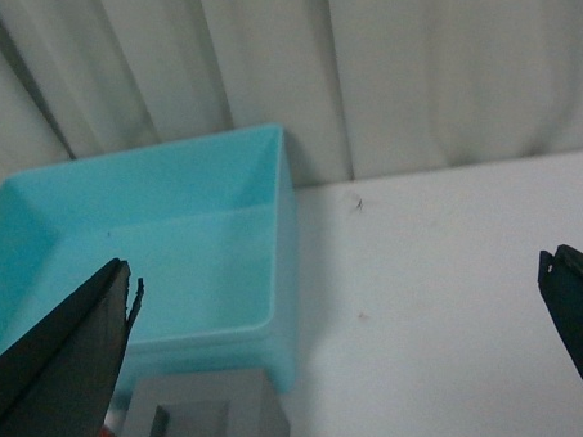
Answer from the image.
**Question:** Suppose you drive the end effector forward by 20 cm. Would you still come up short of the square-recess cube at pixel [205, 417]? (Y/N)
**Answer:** N

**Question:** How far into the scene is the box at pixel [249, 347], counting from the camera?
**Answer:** 34.8 cm

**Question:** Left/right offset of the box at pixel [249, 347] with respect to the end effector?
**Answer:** left 2.6 cm

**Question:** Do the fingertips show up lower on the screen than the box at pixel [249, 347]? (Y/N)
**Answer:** N

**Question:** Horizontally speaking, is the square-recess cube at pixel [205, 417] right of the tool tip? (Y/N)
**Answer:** N

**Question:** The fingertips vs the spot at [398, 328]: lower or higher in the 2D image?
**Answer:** higher

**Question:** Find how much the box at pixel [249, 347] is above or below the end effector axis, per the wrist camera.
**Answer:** down 22.2 cm

